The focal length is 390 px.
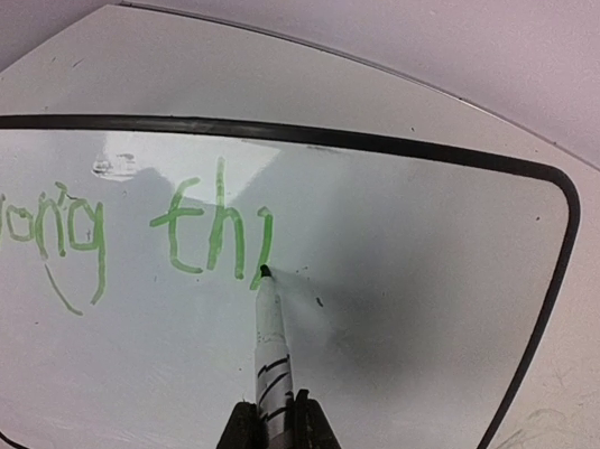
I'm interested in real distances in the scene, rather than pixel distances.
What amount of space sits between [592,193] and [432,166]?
42.0 cm

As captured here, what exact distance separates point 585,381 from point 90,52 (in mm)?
765

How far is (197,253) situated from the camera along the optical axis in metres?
0.136

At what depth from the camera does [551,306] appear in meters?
0.138

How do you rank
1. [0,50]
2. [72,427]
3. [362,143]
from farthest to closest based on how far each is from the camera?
1. [0,50]
2. [72,427]
3. [362,143]

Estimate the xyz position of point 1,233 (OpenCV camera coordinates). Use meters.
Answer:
(-0.132, 0.004, 0.136)

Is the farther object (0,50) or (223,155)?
(0,50)

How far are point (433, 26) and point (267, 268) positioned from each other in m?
0.463

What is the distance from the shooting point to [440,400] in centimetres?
15.3

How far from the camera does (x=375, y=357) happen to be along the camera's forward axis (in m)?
0.147

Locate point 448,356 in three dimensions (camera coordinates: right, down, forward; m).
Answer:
(0.062, 0.054, 0.146)

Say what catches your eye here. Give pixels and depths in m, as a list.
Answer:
- board (406, 290): 0.138 m
- white marker (269, 335): 0.113 m

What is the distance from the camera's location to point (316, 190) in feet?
0.421

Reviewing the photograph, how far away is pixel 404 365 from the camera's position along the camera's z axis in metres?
0.148

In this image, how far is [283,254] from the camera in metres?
0.135

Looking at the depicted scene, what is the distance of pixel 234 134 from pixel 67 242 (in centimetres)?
8.3

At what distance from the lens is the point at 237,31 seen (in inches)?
21.66

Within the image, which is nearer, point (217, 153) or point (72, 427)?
point (217, 153)
